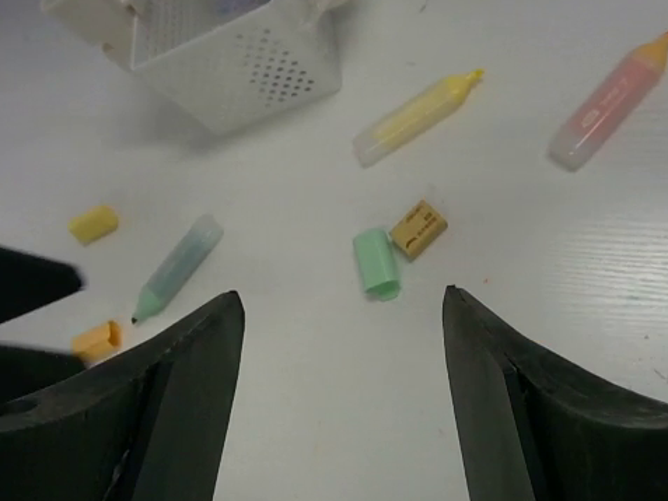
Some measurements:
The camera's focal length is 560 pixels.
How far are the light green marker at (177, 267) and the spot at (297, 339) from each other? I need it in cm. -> Roughly 12.1 cm.
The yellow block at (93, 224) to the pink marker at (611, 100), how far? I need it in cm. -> Roughly 41.5 cm.
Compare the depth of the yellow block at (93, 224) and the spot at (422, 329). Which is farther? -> The yellow block at (93, 224).
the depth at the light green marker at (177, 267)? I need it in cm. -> Roughly 43.4 cm.
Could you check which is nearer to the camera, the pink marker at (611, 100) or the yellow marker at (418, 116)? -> The pink marker.
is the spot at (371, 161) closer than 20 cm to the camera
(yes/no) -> No.
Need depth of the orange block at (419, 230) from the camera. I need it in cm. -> Roughly 35.0 cm.
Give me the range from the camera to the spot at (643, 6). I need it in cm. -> Roughly 33.9 cm.
